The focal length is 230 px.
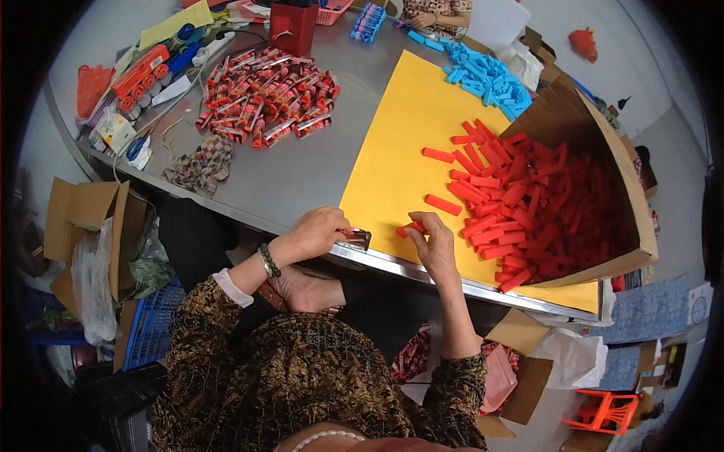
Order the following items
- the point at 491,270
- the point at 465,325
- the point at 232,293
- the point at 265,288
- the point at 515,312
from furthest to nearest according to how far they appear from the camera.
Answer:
the point at 515,312 → the point at 265,288 → the point at 491,270 → the point at 465,325 → the point at 232,293

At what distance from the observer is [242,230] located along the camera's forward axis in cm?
60.6

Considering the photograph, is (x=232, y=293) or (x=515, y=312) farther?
(x=515, y=312)

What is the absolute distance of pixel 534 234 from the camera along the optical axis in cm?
48.8

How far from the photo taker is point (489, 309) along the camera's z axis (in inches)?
49.03

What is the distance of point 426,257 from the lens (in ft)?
1.179

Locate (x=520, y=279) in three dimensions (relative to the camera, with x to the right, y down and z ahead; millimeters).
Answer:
(358, 119, 449)

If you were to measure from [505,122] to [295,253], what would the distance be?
0.860 meters

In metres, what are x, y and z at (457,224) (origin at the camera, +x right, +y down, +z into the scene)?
(0.202, -0.010, 0.497)

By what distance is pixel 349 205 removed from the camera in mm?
458

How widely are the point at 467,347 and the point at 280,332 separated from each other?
1.009 ft

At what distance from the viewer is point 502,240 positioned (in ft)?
1.540

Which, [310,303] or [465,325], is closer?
[465,325]

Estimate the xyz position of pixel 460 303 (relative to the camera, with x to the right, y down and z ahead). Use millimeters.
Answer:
(153, 122, 348)

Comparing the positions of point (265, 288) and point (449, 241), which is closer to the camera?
point (449, 241)

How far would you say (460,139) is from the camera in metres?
0.573

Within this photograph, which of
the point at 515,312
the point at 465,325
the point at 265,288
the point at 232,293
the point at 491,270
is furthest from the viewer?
the point at 515,312

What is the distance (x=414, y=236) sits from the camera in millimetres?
383

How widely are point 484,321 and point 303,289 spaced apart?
111.8cm

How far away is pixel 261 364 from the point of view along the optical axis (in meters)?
0.255

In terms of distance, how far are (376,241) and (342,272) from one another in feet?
0.463

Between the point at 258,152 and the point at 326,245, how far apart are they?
0.919 ft

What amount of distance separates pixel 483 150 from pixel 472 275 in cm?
36.1
